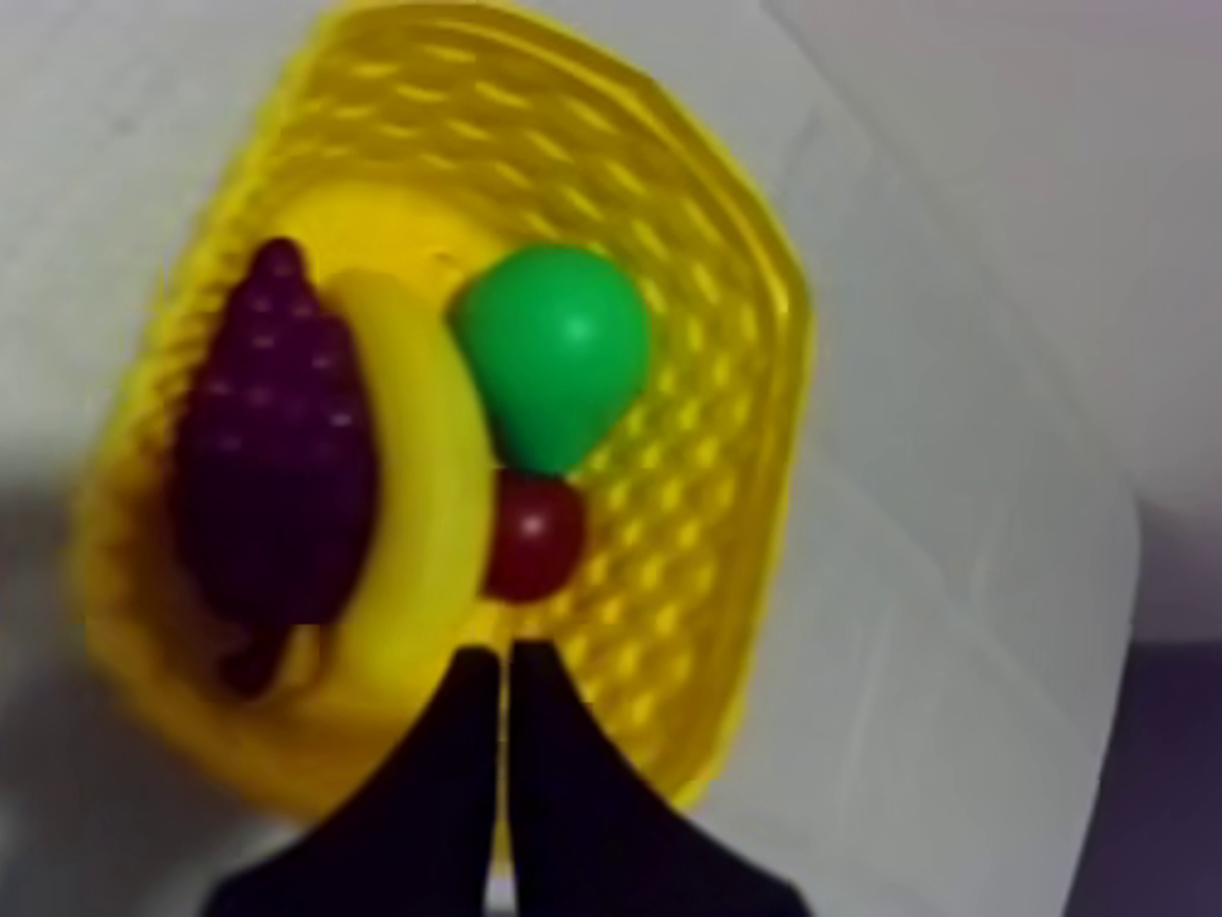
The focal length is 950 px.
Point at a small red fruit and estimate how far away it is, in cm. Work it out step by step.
Pixel: (532, 537)
Edges: (530, 601), (546, 480)
Apparent span = √((546 − 530)² + (601 − 480)²) = 122 px
Physical span ≈ 4.0 cm
Distance from the camera = focal length × physical span / apparent span = 950 × 4.0 / 122 = 31.1 cm
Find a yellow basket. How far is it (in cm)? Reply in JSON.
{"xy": [730, 318], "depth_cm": 30.4}
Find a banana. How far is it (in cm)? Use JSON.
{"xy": [418, 510], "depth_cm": 26.6}
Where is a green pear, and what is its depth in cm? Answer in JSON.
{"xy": [547, 342], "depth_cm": 29.0}
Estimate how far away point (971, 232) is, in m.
0.507
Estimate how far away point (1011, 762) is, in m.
0.493
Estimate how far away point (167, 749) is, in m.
0.261
